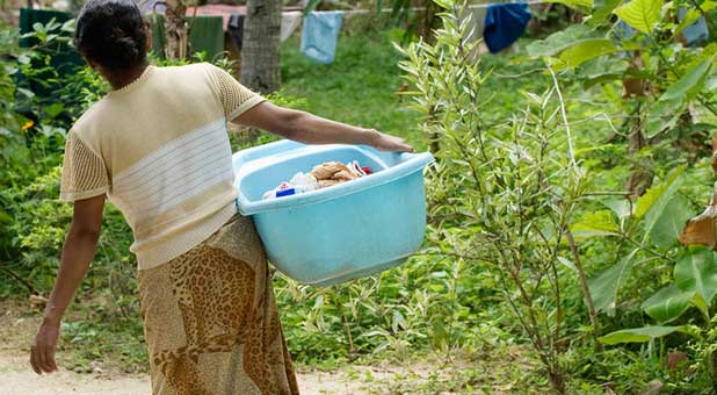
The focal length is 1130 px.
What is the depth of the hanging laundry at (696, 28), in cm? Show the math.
Endpoints: (686, 8), (686, 45)
True size ≈ 31.1 cm
Apparent size = 45 - 8 = 37 px
Distance = focal length × true size / apparent size = 1130 × 31.1 / 37 = 949.8 cm
